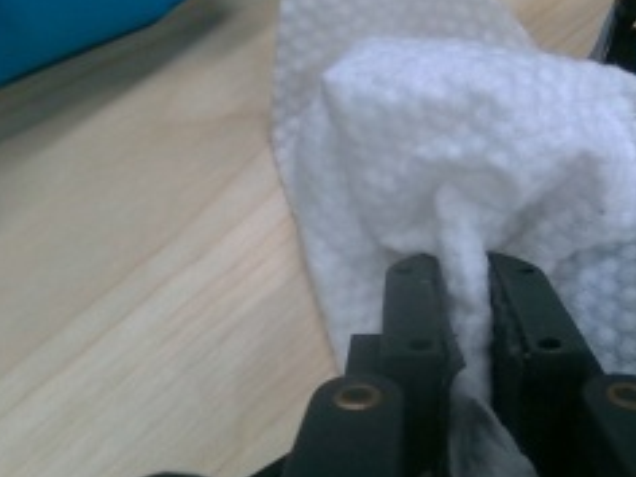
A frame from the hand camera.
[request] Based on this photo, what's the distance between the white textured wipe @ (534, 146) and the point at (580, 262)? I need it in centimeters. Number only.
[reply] 1.9
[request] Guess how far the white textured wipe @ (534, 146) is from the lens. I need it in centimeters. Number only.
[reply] 7.8
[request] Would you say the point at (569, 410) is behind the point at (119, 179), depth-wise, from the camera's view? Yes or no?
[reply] No.
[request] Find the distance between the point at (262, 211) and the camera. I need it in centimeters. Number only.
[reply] 12.0
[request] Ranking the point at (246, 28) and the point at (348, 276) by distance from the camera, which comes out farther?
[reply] point at (246, 28)
